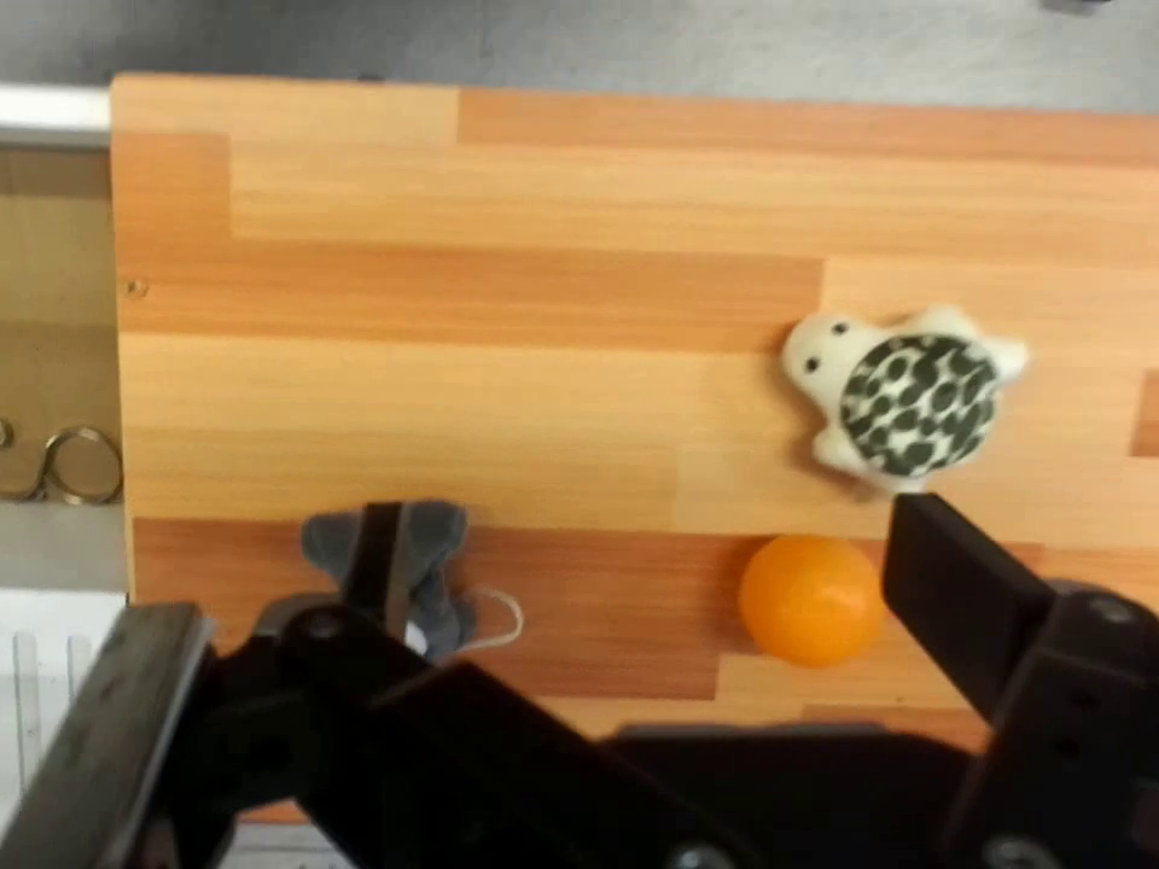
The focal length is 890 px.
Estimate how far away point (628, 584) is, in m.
0.31
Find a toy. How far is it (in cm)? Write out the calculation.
Position in the image: (902, 381)
Endpoints: (791, 334), (985, 436)
Size in pixels = sqrt((985 - 791)**2 + (436 - 334)**2) = 219 px
Physical size ~ 6.5 cm
Depth = focal length * physical size / size in pixels = 890 * 6.5 / 219 = 26.4 cm
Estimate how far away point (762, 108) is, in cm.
27.9
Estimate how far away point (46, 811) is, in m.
0.08
